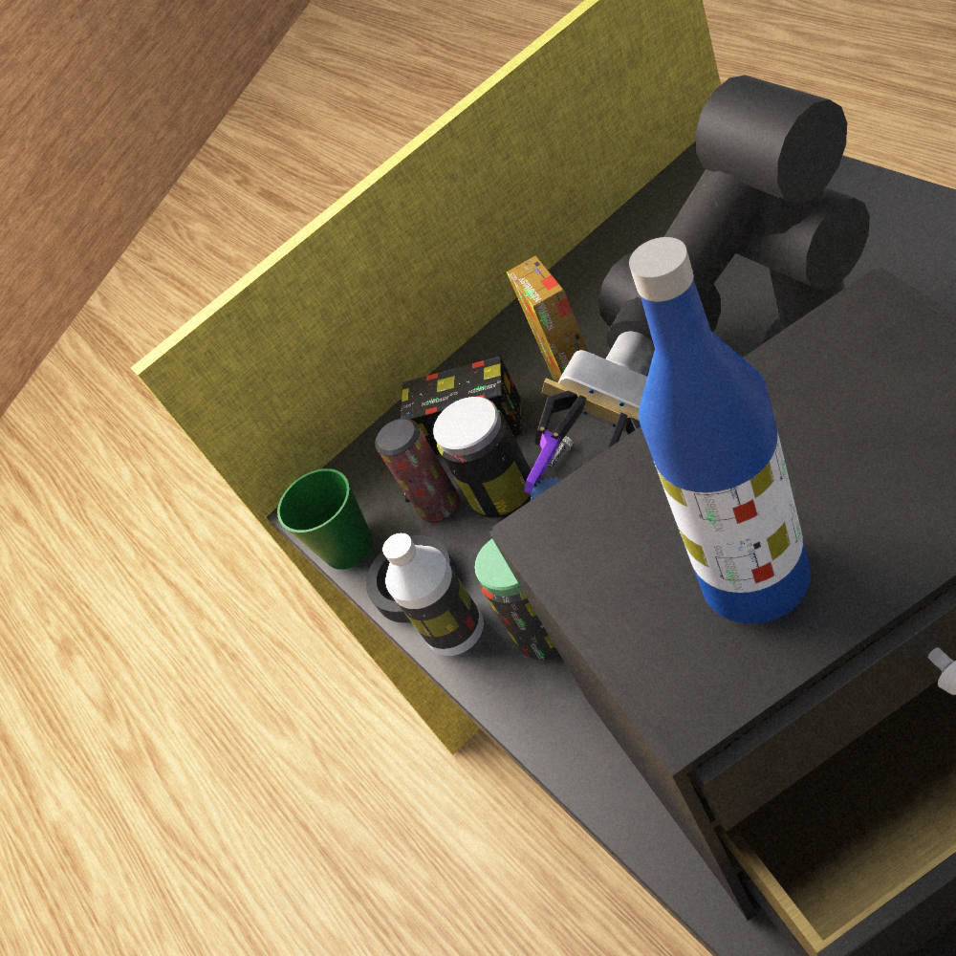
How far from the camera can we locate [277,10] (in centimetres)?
391.3

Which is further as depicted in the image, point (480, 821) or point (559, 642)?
point (480, 821)

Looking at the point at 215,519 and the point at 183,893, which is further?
the point at 215,519

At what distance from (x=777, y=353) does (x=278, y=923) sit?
1.365 metres

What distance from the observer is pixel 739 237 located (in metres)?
1.118

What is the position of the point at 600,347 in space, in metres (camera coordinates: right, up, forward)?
(0.154, 0.164, 1.407)

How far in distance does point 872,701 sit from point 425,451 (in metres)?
0.611

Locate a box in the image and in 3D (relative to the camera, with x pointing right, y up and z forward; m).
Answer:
(547, 315), at (0.076, 0.180, 1.235)

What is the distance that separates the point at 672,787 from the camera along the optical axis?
30.55 inches

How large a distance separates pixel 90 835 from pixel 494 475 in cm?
130.6

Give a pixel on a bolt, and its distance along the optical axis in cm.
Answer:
(562,447), 130.8 cm

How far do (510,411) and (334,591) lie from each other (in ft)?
1.350

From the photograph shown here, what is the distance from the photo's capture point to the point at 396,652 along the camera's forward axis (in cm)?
170.4

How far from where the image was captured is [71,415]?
295.3cm

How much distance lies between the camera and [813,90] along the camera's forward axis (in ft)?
8.891

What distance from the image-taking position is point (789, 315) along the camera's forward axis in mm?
1191

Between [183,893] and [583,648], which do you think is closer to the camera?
[583,648]

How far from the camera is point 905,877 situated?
805 millimetres

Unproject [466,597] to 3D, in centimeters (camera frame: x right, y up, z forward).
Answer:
(-1.2, -12.5, 116.6)
